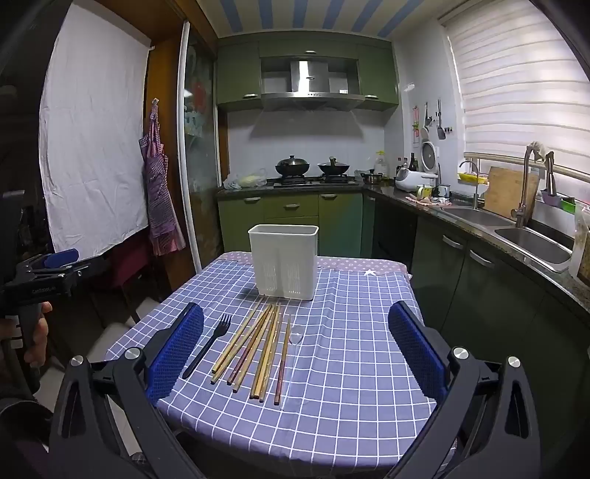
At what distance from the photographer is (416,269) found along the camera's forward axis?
109.5 cm

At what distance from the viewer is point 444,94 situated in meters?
1.177

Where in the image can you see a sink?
[531, 239]

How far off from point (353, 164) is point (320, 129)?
1.715ft

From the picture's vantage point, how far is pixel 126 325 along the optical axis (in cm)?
132.5

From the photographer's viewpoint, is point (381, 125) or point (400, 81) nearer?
point (400, 81)

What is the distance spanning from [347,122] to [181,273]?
2.184m

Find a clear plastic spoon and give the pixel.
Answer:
(293, 353)

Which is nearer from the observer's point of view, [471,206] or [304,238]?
[304,238]

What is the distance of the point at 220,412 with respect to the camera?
23.8 cm

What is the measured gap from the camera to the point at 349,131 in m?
2.203

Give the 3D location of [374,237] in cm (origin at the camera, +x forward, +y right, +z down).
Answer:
(171.0, 64.4, -5.1)

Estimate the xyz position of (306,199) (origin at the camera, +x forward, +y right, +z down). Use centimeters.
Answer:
(190.0, 11.3, -37.6)

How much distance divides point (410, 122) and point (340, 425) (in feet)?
7.617

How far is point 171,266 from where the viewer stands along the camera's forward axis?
1509 millimetres

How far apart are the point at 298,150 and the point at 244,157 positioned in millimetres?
578

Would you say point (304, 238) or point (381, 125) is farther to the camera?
point (381, 125)

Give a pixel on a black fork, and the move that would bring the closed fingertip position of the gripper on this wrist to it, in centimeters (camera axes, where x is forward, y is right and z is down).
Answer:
(209, 344), offset (24.0, -15.4, 15.0)

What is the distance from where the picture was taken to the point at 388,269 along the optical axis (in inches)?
24.15

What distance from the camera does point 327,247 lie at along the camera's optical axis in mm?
2079
